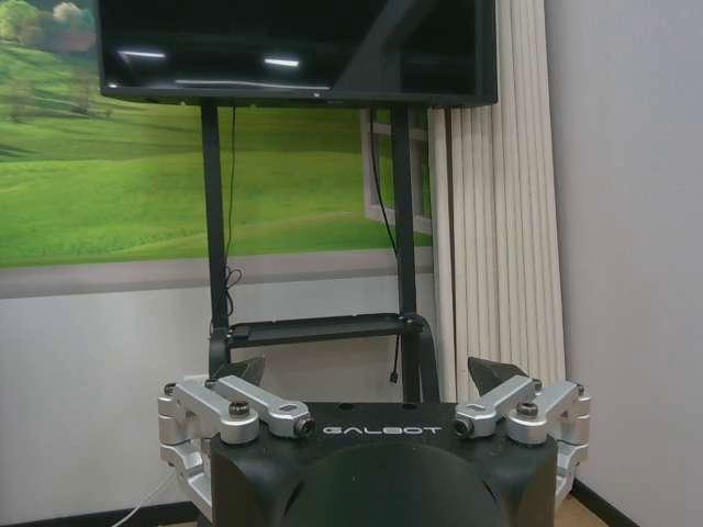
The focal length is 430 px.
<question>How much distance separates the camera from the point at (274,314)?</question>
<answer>Its depth is about 1.28 metres.</answer>
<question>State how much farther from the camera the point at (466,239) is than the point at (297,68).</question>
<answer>Close to 0.19 metres.</answer>
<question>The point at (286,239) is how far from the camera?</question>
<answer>1.28 metres from the camera.</answer>
